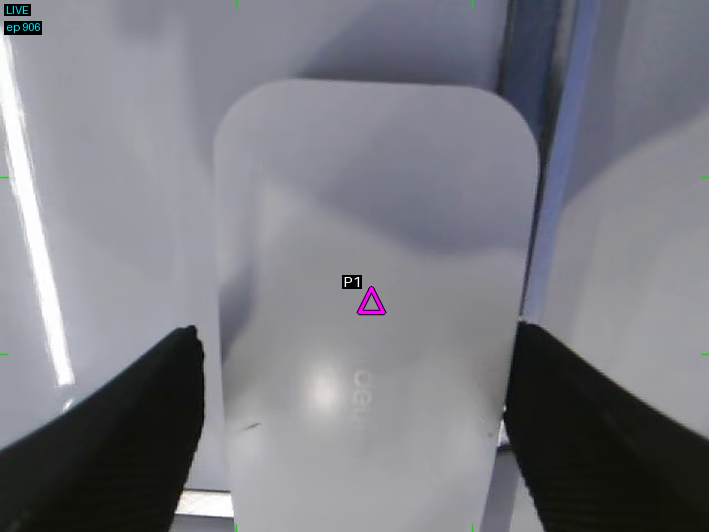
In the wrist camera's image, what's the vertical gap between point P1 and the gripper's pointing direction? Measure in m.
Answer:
0.017 meters up
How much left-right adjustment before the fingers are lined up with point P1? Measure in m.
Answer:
0.004 meters to the right
